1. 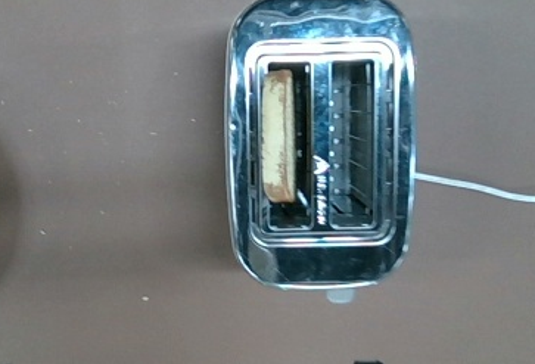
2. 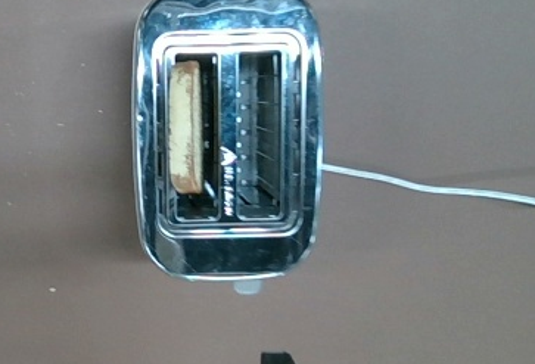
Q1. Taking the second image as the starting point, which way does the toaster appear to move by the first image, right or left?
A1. Right

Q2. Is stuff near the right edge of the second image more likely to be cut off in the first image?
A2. Yes

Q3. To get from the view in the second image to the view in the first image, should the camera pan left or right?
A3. Left

